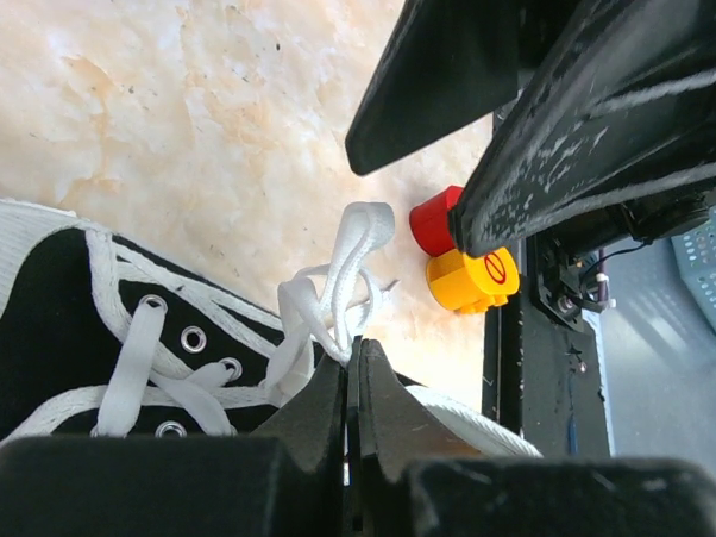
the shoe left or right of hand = Left
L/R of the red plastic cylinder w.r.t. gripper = Right
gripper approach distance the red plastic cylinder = 17 centimetres
